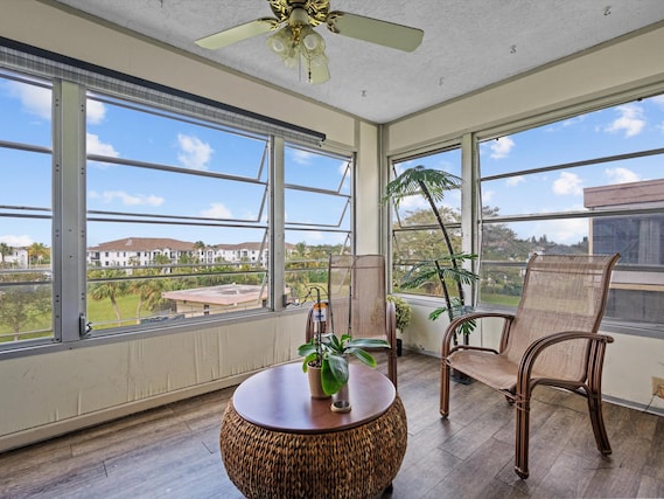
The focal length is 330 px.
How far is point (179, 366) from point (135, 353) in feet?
1.14

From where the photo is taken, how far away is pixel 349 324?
10.1ft

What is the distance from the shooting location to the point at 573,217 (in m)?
2.81

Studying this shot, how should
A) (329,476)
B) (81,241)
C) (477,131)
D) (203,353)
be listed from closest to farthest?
1. (329,476)
2. (81,241)
3. (203,353)
4. (477,131)

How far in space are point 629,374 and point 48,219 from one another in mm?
4351

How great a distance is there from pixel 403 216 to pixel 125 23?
3.24m

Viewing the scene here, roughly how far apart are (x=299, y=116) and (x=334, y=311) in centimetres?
211

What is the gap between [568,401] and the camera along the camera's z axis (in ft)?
8.45

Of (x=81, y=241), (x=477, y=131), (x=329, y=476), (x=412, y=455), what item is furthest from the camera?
(x=477, y=131)

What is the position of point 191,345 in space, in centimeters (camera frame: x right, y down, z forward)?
(-117, 80, 278)

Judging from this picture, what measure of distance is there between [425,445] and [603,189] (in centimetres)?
249

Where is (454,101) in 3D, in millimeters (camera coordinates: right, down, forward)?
(1362, -1642, 3576)

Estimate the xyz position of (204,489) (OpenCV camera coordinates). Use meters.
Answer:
(-0.65, 1.22, 1.69)

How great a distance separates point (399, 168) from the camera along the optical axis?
14.2 feet

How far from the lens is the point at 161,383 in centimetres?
261

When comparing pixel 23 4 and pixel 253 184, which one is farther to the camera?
pixel 253 184

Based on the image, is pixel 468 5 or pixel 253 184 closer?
pixel 468 5

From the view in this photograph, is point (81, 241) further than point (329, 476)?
Yes

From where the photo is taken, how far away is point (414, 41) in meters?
1.72

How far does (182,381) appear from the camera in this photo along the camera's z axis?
2716 millimetres

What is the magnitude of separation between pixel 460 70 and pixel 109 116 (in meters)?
3.00

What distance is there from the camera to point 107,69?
238 centimetres

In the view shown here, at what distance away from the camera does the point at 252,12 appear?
2.33 m
